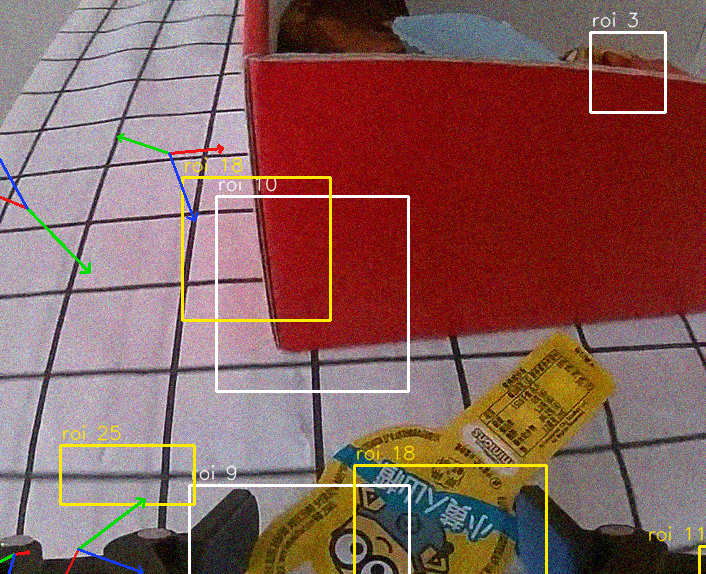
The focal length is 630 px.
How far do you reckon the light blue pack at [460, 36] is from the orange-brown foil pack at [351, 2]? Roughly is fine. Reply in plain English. Approximately 3 inches.
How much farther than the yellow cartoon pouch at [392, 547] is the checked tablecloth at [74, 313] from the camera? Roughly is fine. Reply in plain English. Looks like 3 inches.
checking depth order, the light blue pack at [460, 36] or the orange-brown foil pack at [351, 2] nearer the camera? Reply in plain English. Looks like the light blue pack.
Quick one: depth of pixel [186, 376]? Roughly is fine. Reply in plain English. Depth: 8 inches.
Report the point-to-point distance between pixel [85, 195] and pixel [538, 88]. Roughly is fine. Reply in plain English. Looks like 8 inches.
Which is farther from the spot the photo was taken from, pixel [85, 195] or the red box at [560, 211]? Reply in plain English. Pixel [85, 195] is more distant.
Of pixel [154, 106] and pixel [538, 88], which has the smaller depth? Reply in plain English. Pixel [538, 88] is closer.
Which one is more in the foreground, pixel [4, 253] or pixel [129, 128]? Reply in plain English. Pixel [4, 253] is closest.
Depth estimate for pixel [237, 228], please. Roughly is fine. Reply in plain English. Maybe 10 inches.
